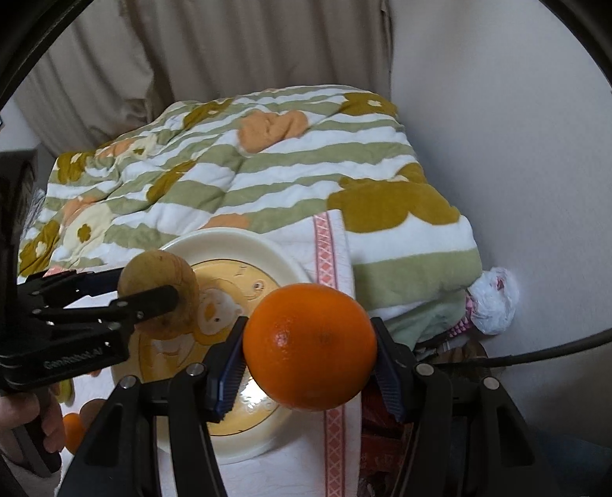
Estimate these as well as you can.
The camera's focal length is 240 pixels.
[INFO] lens-to-point at 195,142 distance: 27.8 in
[INFO] lens-to-point at 437,85 distance: 21.8 in
[INFO] lens-to-point at 172,144 distance: 29.7 in
[INFO] lens-to-point at 427,134 distance: 28.3 in
[INFO] lens-to-point at 506,336 distance: 16.2 in
[INFO] lens-to-point at 392,252 distance: 13.2 in
